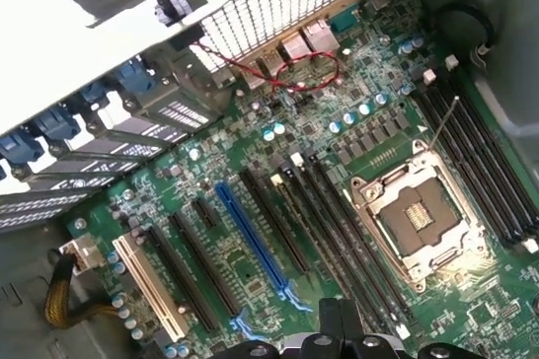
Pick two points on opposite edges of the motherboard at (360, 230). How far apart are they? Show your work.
True span ≈ 30.6 cm
Opposite edges: (163, 352), (506, 141)
Span in pixels = √((506 - 163)² + (352 - 141)²) = 403 px
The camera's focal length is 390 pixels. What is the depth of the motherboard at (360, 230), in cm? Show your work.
Depth = focal length × true span / span in pixels = 390 × 30.6 / 403 = 29.6 cm
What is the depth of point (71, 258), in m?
0.244
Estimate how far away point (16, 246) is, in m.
0.245
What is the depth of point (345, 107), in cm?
29.9
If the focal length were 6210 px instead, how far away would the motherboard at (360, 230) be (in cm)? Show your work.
Depth = focal length × true span / span in pixels = 6210 × 30.6 / 403 = 471.5 cm
